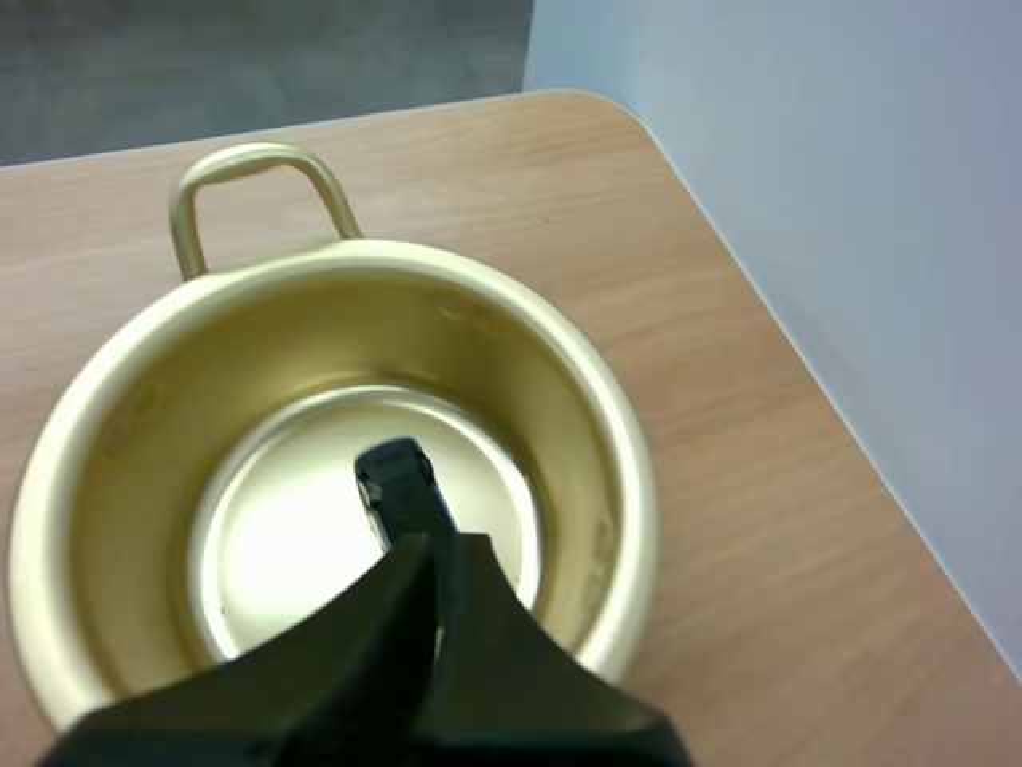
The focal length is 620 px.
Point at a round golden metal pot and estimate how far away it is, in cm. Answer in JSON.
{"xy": [189, 518], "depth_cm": 20.2}
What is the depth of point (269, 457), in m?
0.22
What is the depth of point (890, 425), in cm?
26.2
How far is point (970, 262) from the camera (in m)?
0.21
